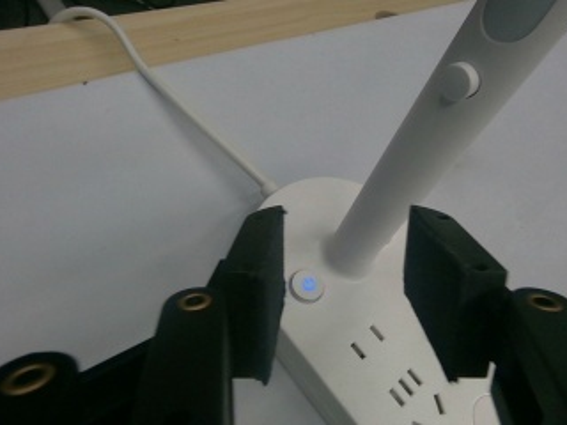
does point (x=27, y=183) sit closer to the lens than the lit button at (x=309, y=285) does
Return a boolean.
False
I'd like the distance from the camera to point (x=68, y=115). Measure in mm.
240
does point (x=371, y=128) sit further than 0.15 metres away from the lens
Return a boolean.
True
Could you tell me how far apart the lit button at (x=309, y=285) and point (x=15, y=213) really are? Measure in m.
0.152
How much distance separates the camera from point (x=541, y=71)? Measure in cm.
40.1
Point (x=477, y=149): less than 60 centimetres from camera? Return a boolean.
True
